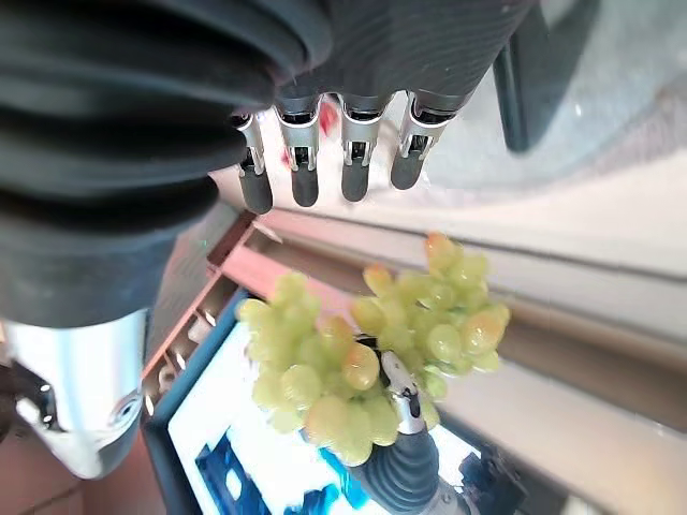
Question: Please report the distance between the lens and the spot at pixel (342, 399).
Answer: 20.5 centimetres

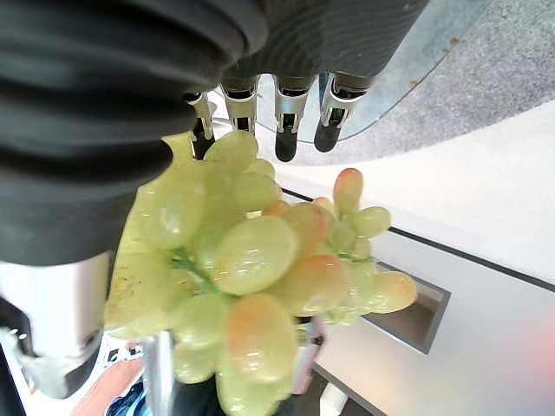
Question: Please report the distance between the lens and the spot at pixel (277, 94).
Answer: 12.9 centimetres

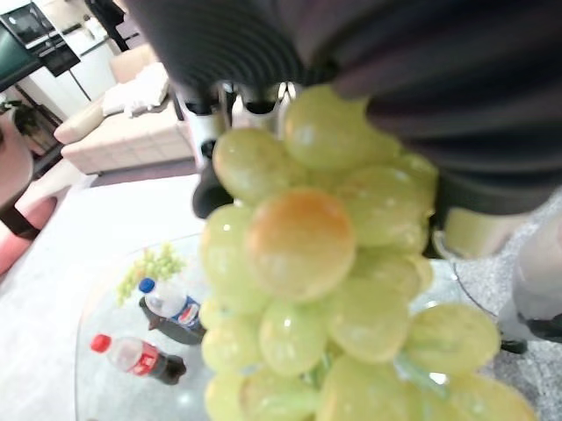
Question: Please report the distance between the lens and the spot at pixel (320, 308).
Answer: 7.6 centimetres

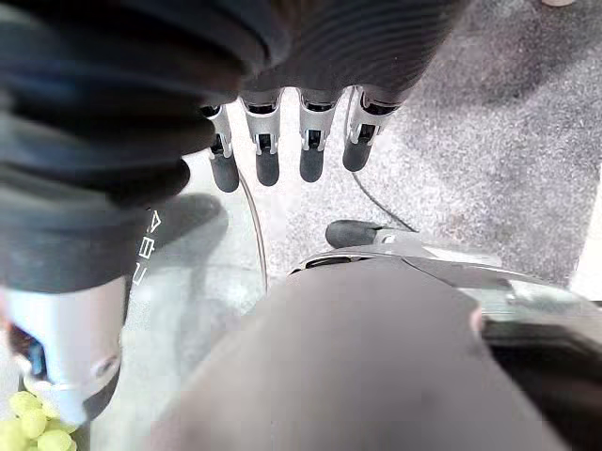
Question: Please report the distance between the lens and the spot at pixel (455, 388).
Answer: 10.6 centimetres

